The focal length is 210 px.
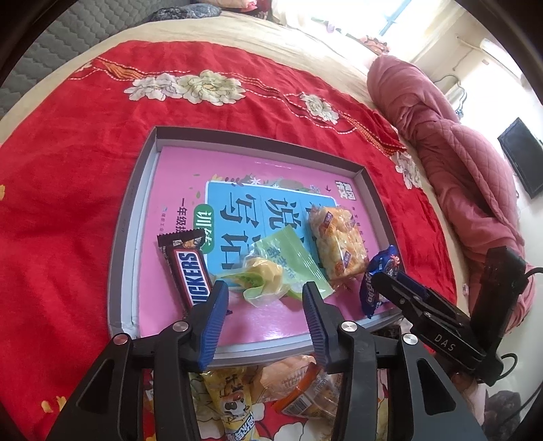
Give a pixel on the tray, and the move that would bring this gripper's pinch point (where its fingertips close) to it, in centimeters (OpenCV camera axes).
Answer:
(132,217), offset (-11.6, -4.8, 2.4)

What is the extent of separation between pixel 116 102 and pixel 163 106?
0.270 ft

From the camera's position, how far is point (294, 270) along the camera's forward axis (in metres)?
0.188

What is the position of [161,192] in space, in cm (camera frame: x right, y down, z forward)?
(-10.5, -3.9, 18.5)

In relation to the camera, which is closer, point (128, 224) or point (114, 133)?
point (128, 224)

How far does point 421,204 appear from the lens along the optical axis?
40.7cm

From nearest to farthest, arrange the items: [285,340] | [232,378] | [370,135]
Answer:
[232,378] < [285,340] < [370,135]

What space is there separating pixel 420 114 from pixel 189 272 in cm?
79.8

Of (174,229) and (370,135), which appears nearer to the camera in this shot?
(174,229)

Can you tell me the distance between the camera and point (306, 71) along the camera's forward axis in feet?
1.457

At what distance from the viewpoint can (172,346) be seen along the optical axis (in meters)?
0.063

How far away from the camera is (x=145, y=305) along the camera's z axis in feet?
0.446

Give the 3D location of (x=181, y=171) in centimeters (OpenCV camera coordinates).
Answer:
(-9.2, -6.5, 20.4)

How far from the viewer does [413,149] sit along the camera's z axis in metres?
0.580

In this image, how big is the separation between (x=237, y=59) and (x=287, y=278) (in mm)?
481

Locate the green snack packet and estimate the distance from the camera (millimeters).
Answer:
(272, 271), 158 millimeters

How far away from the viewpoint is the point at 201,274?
14.9 centimetres

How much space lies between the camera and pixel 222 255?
7.18 inches

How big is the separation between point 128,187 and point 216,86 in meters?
0.260
